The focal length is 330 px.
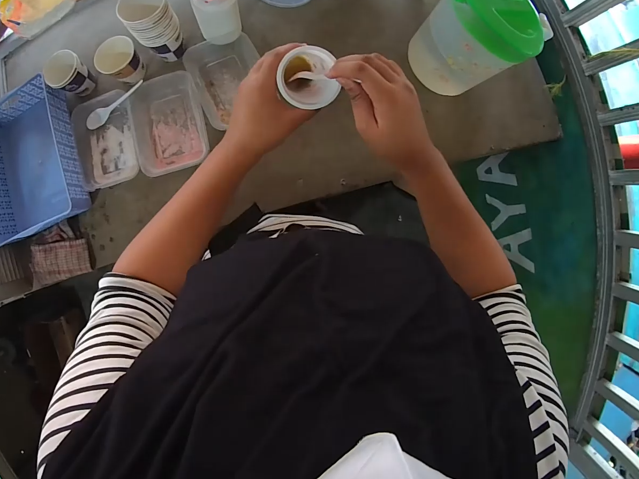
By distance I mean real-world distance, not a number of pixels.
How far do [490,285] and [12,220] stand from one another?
802mm

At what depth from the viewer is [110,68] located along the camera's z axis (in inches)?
16.50

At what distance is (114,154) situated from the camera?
48.9 centimetres

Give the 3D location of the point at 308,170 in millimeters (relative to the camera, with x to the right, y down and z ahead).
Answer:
(-16, -116, 556)

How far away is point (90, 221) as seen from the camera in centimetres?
49.0

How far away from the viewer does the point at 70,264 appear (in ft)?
1.531

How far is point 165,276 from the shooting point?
333 millimetres

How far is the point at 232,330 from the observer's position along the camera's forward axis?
192mm

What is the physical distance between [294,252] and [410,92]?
186 millimetres

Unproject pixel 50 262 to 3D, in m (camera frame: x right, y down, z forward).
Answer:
(-0.483, 0.035, 0.454)

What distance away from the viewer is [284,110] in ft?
1.119

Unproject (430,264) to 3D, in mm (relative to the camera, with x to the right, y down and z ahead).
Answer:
(89, 18, 251)

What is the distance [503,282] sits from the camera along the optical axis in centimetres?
35.0

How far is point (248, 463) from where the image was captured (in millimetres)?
138

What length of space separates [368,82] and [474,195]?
3.661 feet
